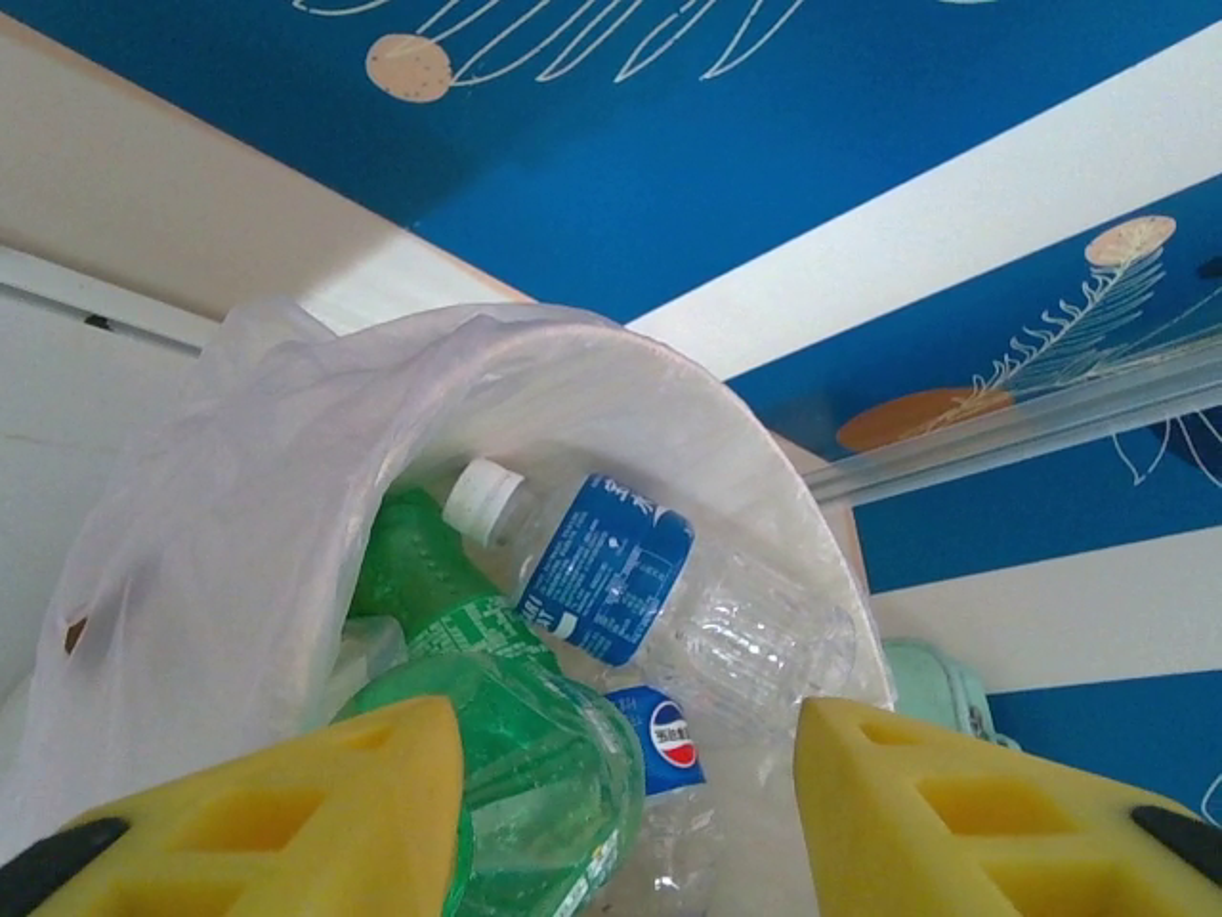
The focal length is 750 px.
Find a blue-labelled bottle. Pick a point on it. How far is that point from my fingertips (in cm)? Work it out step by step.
Where the fingertips would meet: at (624, 737), depth ≈ 9.4 cm
Blue-labelled bottle: at (608, 568), depth ≈ 26.5 cm
Forward = object depth - fingertip depth = 26.5 - 9.4 = 17.1 cm
Right of the fingertips ≈ -0.3 cm
Down from the fingertips ≈ 0.4 cm
Straight-line distance = √(forward² + right² + down²) = √(17.1² + (-0.3)² + 0.4²) = 17.1 cm
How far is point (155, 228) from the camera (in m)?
0.390
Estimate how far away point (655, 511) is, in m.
0.283
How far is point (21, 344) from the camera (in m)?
0.366
